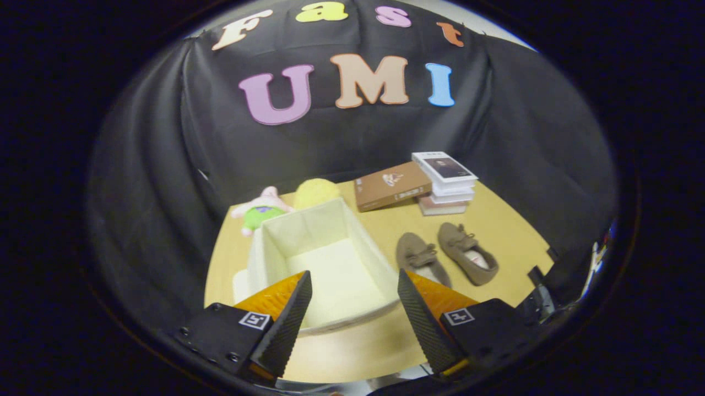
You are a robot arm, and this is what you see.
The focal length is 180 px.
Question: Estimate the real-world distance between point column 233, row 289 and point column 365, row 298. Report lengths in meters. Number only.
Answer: 0.375

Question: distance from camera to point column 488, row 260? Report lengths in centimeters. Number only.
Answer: 33.2

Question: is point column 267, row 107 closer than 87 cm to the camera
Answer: Yep

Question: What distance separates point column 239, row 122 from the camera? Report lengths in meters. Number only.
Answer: 0.580

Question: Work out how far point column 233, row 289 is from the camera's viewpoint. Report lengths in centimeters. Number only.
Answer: 36.9

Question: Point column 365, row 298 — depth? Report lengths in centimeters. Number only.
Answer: 34.5

